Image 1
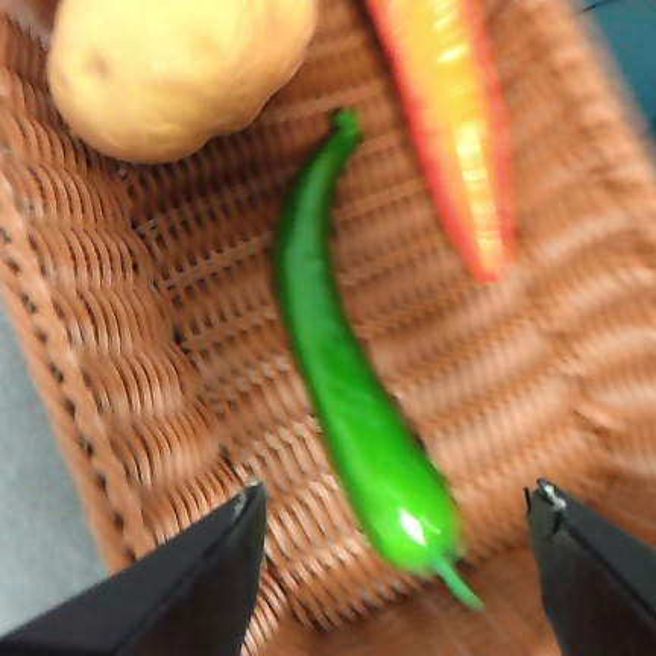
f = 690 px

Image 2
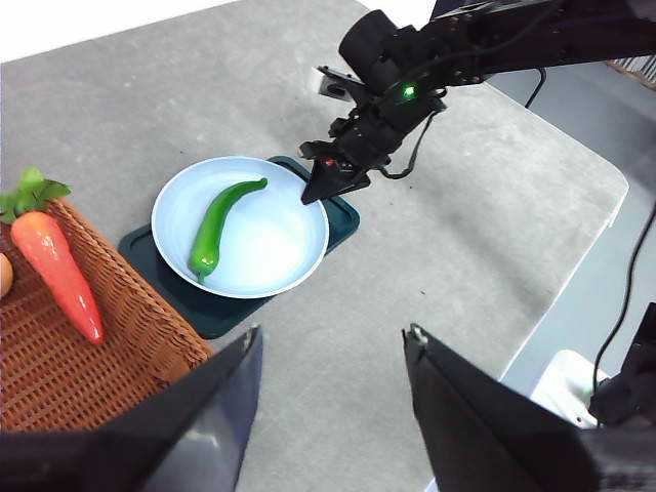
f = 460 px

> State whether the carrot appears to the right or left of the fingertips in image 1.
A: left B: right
B
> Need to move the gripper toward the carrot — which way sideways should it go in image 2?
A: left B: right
A
